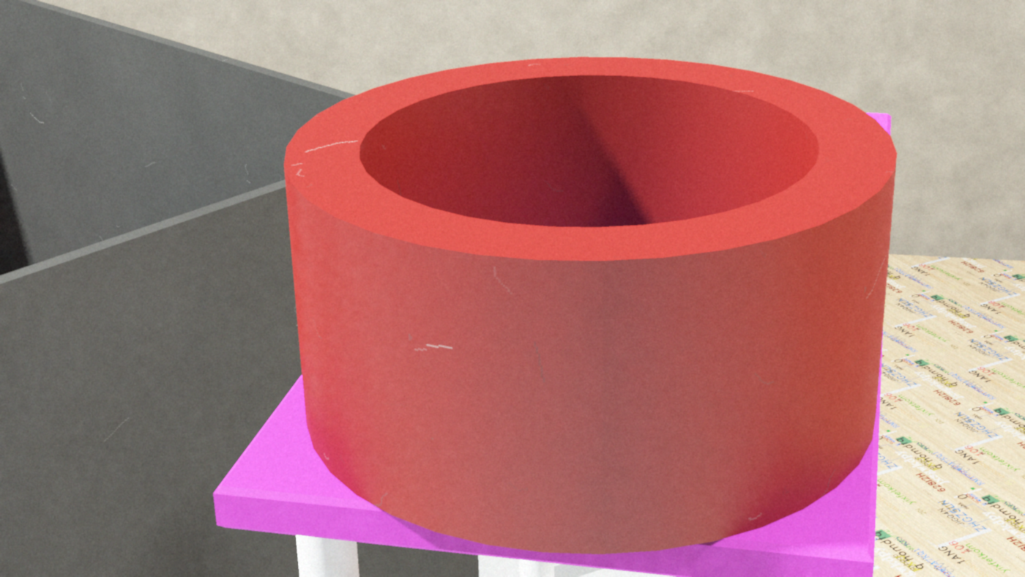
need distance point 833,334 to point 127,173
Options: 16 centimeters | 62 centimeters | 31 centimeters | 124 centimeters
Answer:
62 centimeters
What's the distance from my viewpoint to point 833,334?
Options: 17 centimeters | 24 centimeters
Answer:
24 centimeters
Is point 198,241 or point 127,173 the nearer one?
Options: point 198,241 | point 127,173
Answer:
point 198,241
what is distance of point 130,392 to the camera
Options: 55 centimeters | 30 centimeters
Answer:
55 centimeters
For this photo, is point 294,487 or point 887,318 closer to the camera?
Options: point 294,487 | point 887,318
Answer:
point 294,487
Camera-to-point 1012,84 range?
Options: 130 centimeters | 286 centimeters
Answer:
286 centimeters
